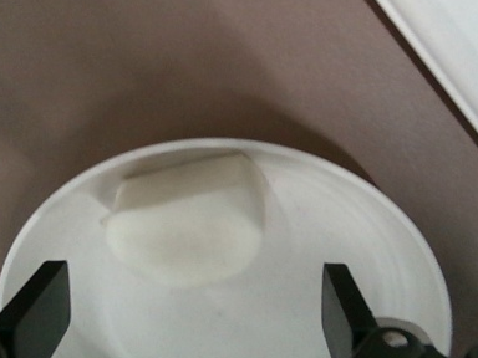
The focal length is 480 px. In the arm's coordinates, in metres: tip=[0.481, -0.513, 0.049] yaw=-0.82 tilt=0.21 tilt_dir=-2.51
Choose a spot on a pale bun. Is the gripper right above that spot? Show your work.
Pale bun: pixel (187, 221)
Spot straight below the gripper: (202, 236)
Error right in the picture ≈ -0.006 m
Error up in the picture ≈ 0.007 m
Picture right, in the arm's axes = (cos(yaw), sin(yaw)) = (cos(-0.82), sin(-0.82)) = (0.682, -0.731)
Picture up, in the arm's axes = (-sin(yaw), cos(yaw)) = (0.731, 0.682)
Move = error right * picture right + error up * picture up = -0.006 * (0.682, -0.731) + 0.007 * (0.731, 0.682) = (0.001, 0.009) m
Goal = tip + move = (0.481, -0.513) + (0.001, 0.009) = (0.482, -0.504) m
Distance to move = sqrt(0.001^2 + 0.009^2) = 0.009 m
Lined up (within 0.02 m)? 0.009 < 0.02, so yes
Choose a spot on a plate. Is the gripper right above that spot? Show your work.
Plate: pixel (235, 344)
Spot straight below the gripper: (202, 236)
Error right in the picture ≈ 0.014 m
Error up in the picture ≈ -0.072 m
Picture right, in the arm's axes = (cos(yaw), sin(yaw)) = (cos(-0.82), sin(-0.82)) = (0.682, -0.731)
Picture up, in the arm's axes = (-sin(yaw), cos(yaw)) = (0.731, 0.682)
Move = error right * picture right + error up * picture up = 0.014 * (0.682, -0.731) + (-0.072) * (0.731, 0.682) = (-0.043, -0.059) m
Goal = tip + move = (0.481, -0.513) + (-0.043, -0.059) = (0.438, -0.572) m
Distance to move = sqrt((-0.043)^2 + (-0.059)^2) = 0.073 m
Lined up (within 0.02 m)? 0.073 >= 0.02, so no
